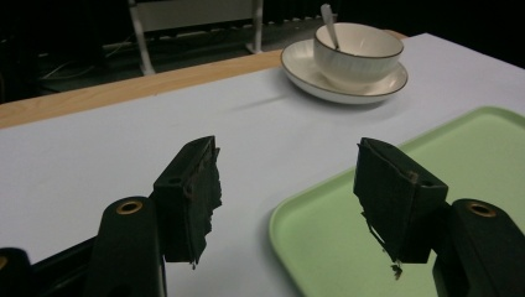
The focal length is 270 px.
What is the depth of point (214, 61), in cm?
182.7
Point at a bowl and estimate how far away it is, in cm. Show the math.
Location: (358, 64)
Edges: (313, 55), (400, 55)
Size in pixels = 400 − 313 = 87 px
Physical size ≈ 10.5 cm
Distance = focal length × physical size ÷ size in pixels = 270 × 10.5 ÷ 87 = 32.6 cm
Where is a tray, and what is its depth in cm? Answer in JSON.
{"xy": [332, 256], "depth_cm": 20.2}
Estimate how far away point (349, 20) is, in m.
1.472
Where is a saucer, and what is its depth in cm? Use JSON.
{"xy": [367, 93], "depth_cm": 35.5}
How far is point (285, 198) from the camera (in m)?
0.245
